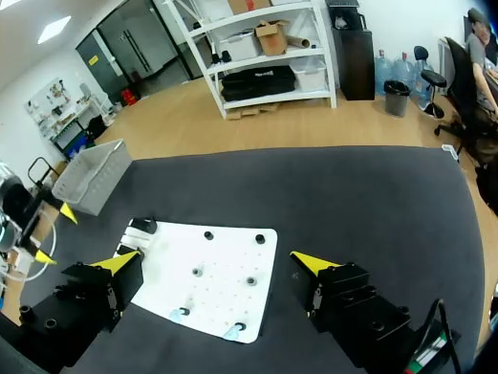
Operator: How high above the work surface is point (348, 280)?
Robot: 182 mm
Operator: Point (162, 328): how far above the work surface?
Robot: 0 mm
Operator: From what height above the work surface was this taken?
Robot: 263 mm
